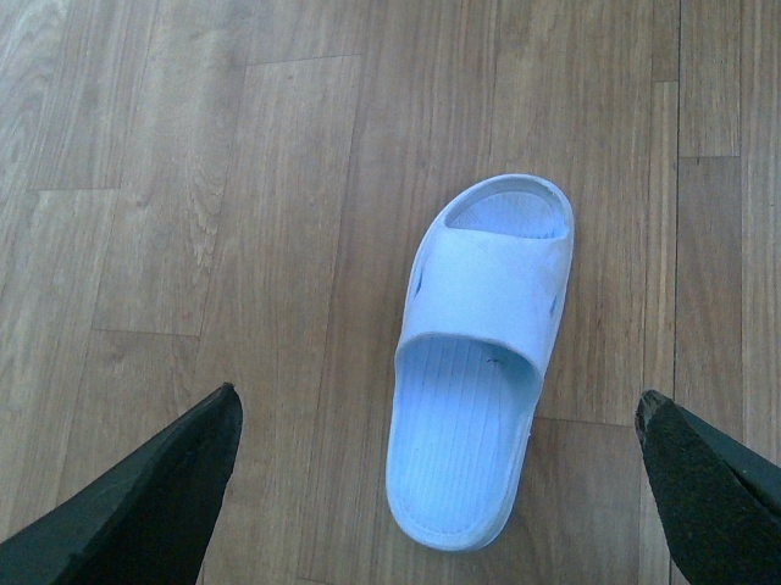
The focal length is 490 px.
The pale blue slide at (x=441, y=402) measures 8.7 centimeters across.
